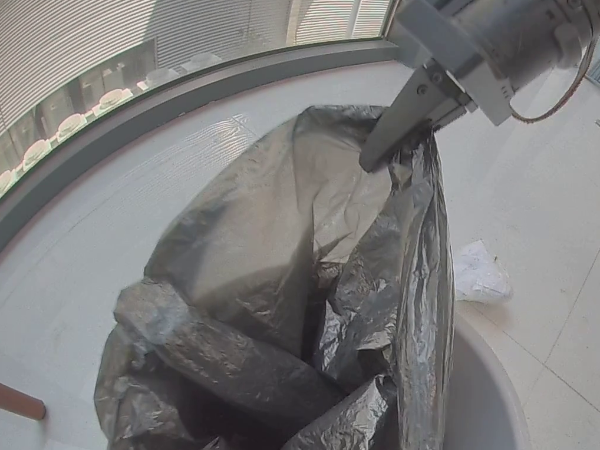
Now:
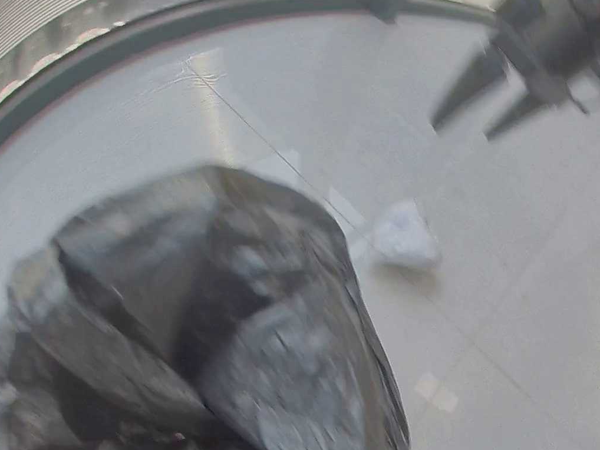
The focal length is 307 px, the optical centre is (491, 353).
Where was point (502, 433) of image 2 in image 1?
[581, 447]
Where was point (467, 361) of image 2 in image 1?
[544, 383]
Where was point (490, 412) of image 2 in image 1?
[568, 428]
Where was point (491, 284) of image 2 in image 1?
[555, 310]
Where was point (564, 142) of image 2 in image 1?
[594, 165]
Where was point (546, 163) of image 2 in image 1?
[582, 188]
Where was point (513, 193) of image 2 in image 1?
[559, 221]
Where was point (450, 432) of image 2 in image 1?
[536, 449]
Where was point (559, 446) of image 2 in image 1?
out of view
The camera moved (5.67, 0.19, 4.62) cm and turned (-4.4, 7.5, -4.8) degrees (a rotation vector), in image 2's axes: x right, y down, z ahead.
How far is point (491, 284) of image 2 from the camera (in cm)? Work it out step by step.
In image 1: (555, 310)
Lens distortion: small
Corrected for the turn = (555, 310) rotated by (4.4, -7.5, 4.8) degrees = (519, 291)
Shift in x = 519 - 491 = 28 px
Pixels from centre = 519 - 491 = 28 px
Depth = (focal length · move right - pixels from centre · move ahead) / shift = (307 · 5.67 - 28 · 4.62) / 28 = (1740.69 - 129.36) / 28 = 1611.33 / 28 = 57.5 cm
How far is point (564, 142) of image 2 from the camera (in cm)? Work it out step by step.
In image 1: (594, 165)
Lens distortion: too large to triangulate
Depth ≈ 104.2 cm
